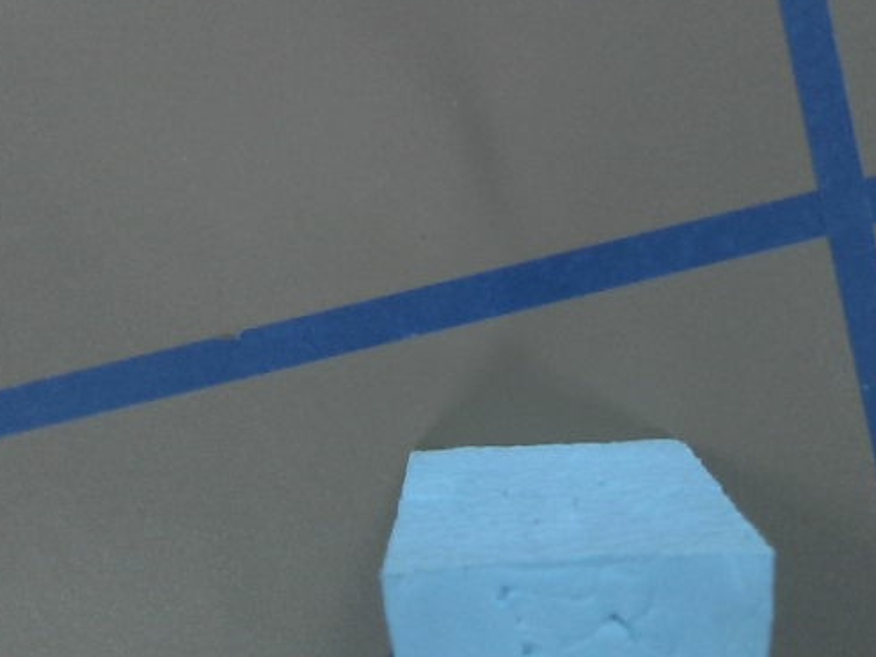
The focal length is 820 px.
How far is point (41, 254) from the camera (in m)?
0.171
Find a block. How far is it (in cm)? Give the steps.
Position in the image: (555, 549)
Opposite edges: (388, 548), (770, 548)
Size in pixels = 770 − 388 = 382 px
True size ≈ 5.6 cm
Depth = focal length × true size / size in pixels = 820 × 5.6 / 382 = 12.0 cm
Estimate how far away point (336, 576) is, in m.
0.178
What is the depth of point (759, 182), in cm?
17.5
